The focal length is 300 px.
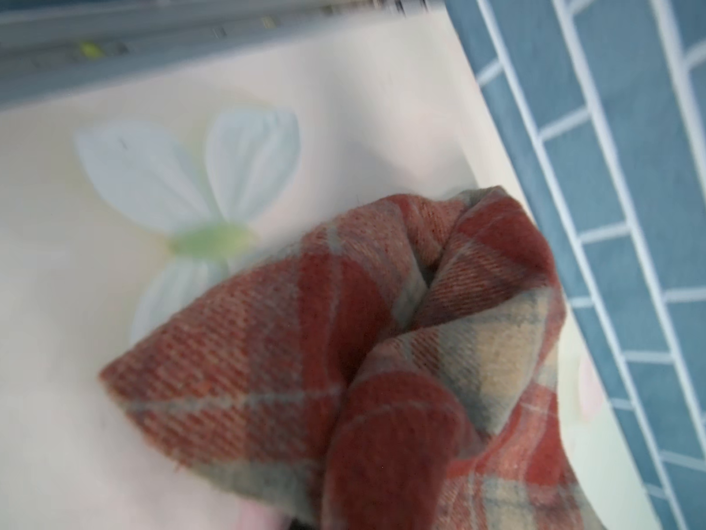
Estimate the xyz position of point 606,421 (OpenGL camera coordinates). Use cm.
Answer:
(25.4, -14.6, -28.8)

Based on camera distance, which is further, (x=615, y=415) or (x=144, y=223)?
(x=615, y=415)

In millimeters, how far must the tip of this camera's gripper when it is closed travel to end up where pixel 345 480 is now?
20

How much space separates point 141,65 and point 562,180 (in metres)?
0.277

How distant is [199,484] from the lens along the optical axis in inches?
3.94

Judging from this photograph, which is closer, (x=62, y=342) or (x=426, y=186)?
(x=62, y=342)

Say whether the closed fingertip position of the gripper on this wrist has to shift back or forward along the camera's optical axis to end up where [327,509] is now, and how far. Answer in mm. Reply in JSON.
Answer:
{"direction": "back", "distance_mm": 26}

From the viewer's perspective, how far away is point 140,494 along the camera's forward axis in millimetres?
92

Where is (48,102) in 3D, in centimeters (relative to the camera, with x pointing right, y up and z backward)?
(-9.7, 4.8, -9.7)

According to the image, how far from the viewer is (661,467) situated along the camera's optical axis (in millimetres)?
302

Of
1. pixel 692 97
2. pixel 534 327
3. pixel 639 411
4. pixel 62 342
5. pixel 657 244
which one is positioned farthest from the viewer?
pixel 639 411

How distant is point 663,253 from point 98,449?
340mm

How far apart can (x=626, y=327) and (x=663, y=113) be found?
0.165 m

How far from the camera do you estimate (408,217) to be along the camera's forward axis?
0.513 feet

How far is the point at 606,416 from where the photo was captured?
0.290m

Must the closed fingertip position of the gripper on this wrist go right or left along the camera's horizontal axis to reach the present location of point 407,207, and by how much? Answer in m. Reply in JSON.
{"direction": "right", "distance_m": 0.029}

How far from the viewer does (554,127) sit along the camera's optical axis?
0.230 metres

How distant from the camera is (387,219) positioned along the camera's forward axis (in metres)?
0.147

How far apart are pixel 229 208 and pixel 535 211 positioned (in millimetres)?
258

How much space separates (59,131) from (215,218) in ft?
0.165

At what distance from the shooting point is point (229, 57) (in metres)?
0.132

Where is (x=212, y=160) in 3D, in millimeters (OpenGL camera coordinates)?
(-56, 39, -121)

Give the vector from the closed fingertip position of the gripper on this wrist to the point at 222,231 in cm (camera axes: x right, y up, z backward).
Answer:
(-5.1, 6.9, -2.8)

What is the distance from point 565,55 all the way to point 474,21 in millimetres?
70

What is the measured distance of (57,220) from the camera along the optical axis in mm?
93

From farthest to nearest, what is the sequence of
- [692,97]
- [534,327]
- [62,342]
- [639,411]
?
[639,411]
[692,97]
[534,327]
[62,342]
